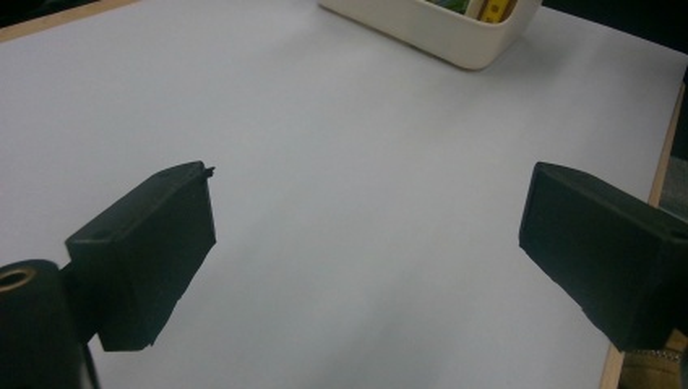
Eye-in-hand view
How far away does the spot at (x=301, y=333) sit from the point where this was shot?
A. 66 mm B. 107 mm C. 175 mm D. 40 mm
C. 175 mm
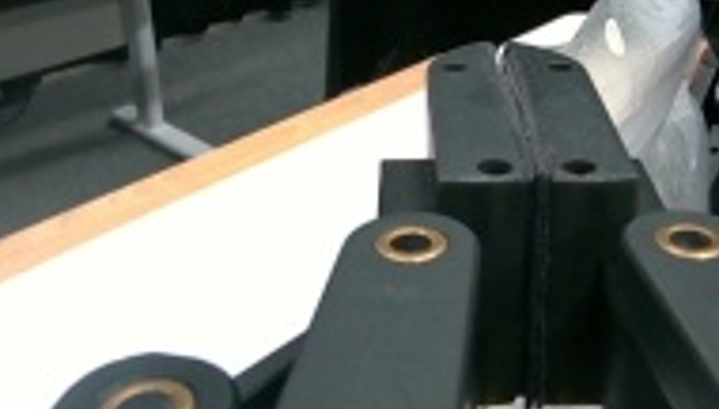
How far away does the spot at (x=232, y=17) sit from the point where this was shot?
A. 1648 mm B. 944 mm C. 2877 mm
C. 2877 mm
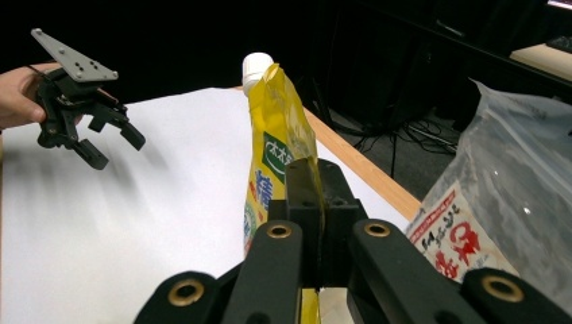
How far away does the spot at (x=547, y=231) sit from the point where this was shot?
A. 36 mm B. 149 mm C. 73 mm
B. 149 mm
